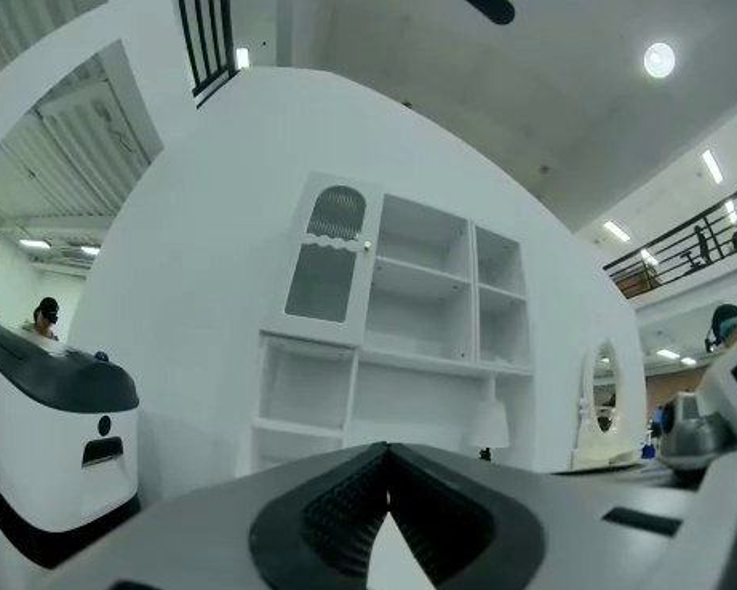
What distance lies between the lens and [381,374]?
0.92 metres

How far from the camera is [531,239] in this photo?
4.779ft

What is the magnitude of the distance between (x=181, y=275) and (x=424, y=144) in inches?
67.51

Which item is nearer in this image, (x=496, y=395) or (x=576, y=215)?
(x=496, y=395)

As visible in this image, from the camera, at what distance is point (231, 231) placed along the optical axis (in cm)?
106.4

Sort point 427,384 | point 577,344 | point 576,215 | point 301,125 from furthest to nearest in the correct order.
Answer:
1. point 576,215
2. point 301,125
3. point 577,344
4. point 427,384

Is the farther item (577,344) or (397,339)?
(577,344)

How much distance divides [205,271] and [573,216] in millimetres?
4912

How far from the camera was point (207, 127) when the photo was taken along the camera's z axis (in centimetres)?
137.7

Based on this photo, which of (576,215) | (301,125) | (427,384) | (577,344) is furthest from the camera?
(576,215)

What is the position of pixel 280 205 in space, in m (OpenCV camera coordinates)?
(-0.438, -0.449, 1.158)

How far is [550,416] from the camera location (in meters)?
0.97

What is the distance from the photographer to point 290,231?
0.79 metres

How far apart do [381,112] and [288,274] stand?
5.657 ft

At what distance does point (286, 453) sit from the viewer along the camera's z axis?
2.387 feet

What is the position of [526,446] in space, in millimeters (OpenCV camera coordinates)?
(596, 567, 695)

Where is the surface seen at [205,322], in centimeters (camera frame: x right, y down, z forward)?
(-66.4, 9.8, 88.9)

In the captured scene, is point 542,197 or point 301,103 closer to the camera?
point 301,103

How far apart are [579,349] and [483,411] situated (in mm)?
993

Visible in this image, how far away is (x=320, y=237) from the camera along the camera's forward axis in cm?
80.3

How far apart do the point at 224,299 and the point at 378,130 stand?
1.50 m

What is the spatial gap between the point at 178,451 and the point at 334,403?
65.0cm

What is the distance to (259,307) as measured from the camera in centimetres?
94.9
